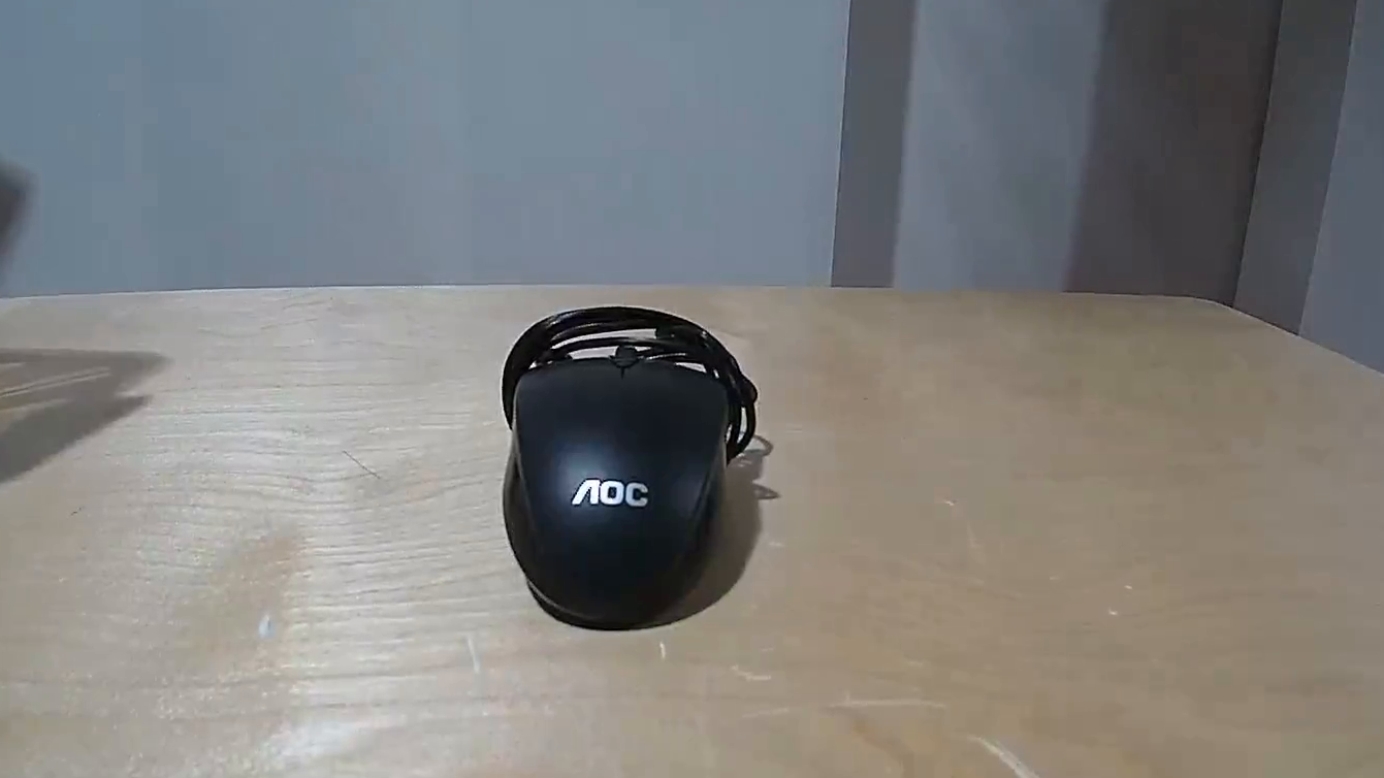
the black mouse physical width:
53 mm
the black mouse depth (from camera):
253 mm
